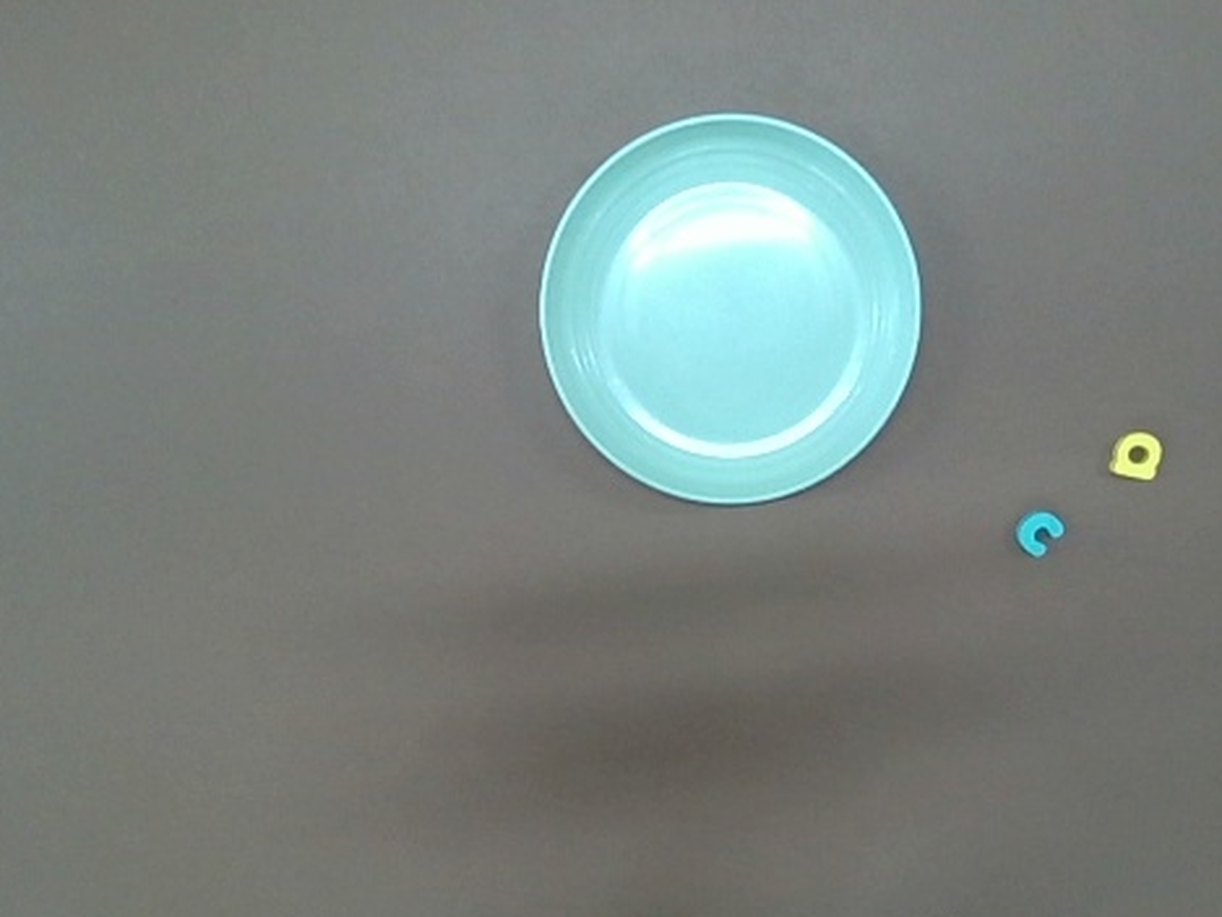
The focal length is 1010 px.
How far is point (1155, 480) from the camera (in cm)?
56.7
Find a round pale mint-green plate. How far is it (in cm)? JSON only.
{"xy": [733, 290], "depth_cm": 53.7}
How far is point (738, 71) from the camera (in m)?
0.518
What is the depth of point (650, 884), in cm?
62.3
